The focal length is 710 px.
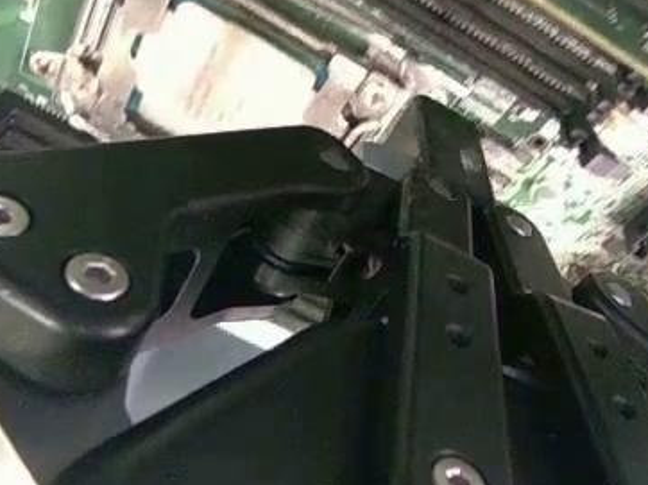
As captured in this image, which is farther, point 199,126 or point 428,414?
point 199,126

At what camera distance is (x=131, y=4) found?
17.7cm

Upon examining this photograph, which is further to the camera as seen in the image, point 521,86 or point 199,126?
point 199,126

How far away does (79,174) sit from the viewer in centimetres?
8.7

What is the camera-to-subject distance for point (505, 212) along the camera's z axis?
0.131 m

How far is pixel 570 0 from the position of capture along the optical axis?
156 millimetres

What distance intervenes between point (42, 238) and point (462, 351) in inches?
1.88

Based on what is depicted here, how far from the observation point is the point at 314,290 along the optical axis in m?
0.115

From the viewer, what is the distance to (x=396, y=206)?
11.8 centimetres

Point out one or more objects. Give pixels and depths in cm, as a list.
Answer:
- cpu (212, 70): 18.5 cm

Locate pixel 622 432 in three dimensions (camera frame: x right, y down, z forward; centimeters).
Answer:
(3.4, 2.2, 8.0)

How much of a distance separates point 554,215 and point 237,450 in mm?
155

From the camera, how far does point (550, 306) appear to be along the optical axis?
10.0 centimetres

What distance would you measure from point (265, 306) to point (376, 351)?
0.030 metres

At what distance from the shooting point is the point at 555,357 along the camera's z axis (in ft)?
0.303

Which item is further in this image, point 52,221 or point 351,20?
point 351,20

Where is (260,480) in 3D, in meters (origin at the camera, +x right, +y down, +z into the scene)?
(-0.006, 0.022, 0.068)

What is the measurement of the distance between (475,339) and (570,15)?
0.099 m
